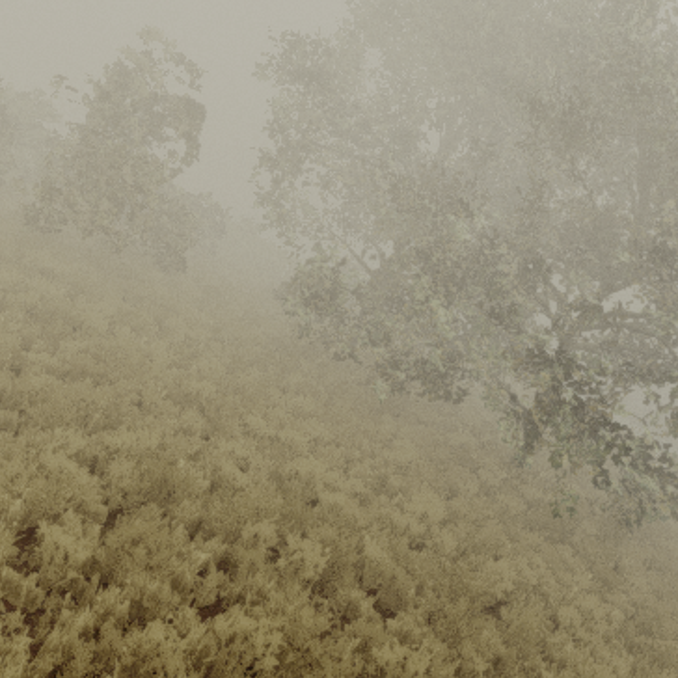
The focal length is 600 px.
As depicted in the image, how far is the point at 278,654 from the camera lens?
233 inches

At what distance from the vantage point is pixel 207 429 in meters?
10.1

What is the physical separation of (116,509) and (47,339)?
451cm

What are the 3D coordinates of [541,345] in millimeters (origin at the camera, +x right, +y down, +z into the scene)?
(4432, 116, 12591)

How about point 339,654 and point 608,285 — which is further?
point 608,285

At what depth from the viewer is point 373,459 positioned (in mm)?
12550

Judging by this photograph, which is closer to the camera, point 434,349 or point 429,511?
point 429,511

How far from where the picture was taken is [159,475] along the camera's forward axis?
7534mm

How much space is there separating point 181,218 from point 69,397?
1301 centimetres

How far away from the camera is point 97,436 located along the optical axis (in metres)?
8.37

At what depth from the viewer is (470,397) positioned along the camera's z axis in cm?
2363

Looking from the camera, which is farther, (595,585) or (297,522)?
(595,585)

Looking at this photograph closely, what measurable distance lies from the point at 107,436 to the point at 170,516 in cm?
129

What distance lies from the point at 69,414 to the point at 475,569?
6368 mm

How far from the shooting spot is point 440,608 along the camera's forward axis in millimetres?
7484

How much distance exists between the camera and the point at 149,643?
18.7ft

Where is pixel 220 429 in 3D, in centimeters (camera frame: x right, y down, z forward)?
(-190, 145, 1052)

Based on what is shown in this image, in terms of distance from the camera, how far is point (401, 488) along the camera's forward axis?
37.4ft

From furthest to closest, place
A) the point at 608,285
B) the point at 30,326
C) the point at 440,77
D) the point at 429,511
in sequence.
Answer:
1. the point at 440,77
2. the point at 608,285
3. the point at 30,326
4. the point at 429,511

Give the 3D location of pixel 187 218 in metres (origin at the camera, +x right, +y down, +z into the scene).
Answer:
(-5.10, -4.24, 21.02)

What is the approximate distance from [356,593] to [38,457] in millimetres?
4035

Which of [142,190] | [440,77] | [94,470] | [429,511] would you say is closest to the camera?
[94,470]

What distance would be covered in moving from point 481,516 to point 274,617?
21.5 feet
